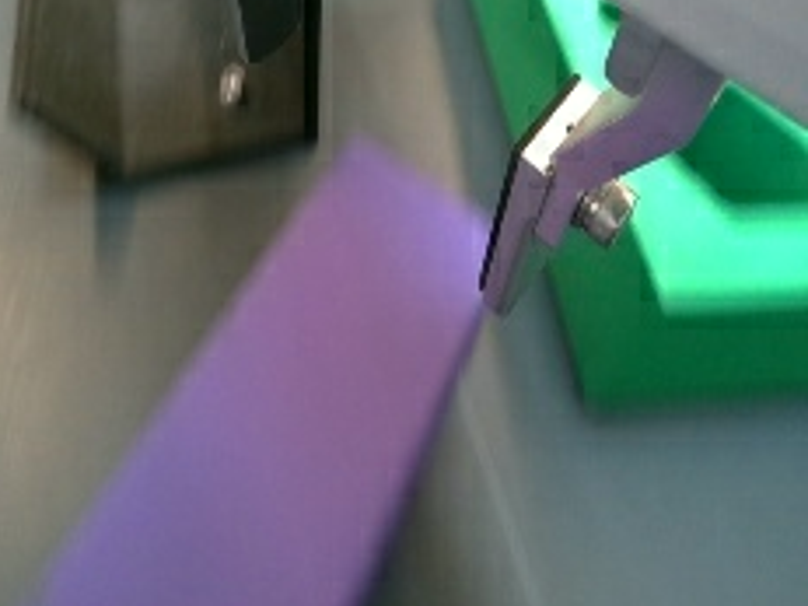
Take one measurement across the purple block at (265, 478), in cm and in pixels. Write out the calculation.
Actual size ≈ 5.8 cm
Edge pixels: (163, 408), (379, 556)
Apparent size = √((379 − 163)² + (556 − 408)²) = 262 px
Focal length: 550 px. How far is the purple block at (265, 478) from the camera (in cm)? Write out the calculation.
Distance = focal length × actual size ÷ apparent size = 550 × 5.8 ÷ 262 = 12.2 cm
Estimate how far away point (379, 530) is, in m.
0.123
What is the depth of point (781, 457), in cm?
17.6
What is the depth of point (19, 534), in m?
0.150
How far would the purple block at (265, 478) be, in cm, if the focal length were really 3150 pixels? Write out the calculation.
Distance = focal length × actual size ÷ apparent size = 3150 × 5.8 ÷ 262 = 69.7 cm
